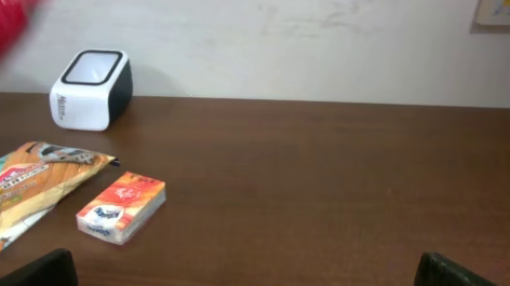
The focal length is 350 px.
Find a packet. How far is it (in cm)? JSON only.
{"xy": [119, 210], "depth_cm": 32.9}
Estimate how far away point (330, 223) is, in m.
0.35
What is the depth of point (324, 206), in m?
0.38
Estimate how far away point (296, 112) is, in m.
0.59
